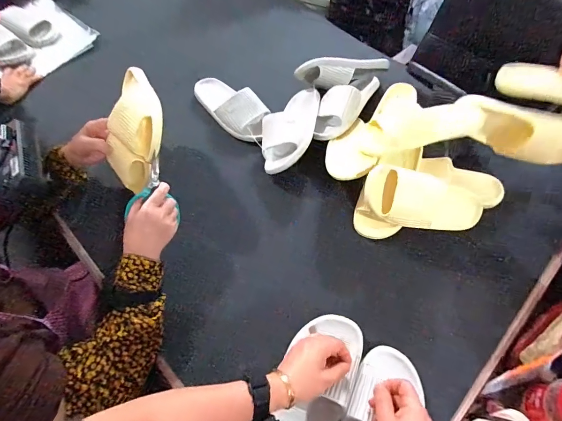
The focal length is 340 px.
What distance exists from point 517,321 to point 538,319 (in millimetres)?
48

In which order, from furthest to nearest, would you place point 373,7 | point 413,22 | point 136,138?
point 413,22 > point 373,7 > point 136,138

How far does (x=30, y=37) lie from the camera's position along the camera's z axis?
0.996 meters

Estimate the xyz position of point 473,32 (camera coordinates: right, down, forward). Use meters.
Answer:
(0.634, -0.589, 1.108)

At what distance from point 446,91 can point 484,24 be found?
0.456m

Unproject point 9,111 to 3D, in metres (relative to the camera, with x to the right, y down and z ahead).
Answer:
(-0.693, -0.253, 0.856)

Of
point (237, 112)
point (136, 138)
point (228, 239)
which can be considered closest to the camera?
point (136, 138)

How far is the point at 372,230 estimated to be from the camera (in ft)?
2.285

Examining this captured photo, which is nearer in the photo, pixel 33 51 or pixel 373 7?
pixel 33 51

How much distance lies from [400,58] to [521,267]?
896 mm

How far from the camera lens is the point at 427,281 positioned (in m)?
0.691

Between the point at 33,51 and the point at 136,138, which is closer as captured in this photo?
the point at 136,138

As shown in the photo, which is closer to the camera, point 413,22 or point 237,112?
point 237,112

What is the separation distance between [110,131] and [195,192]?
0.201 meters

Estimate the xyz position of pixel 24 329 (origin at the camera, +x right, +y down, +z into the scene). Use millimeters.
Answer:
(-368, 171, 480)

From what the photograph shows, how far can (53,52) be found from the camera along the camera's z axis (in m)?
0.990

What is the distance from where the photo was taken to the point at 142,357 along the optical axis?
21.32 inches

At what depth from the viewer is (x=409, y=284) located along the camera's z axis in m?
0.689

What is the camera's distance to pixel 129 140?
63.3 centimetres

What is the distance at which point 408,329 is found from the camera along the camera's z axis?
2.164ft

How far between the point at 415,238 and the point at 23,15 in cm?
130.5

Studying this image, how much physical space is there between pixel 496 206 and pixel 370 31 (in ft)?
4.304

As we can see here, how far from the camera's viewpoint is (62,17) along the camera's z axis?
1.055 metres
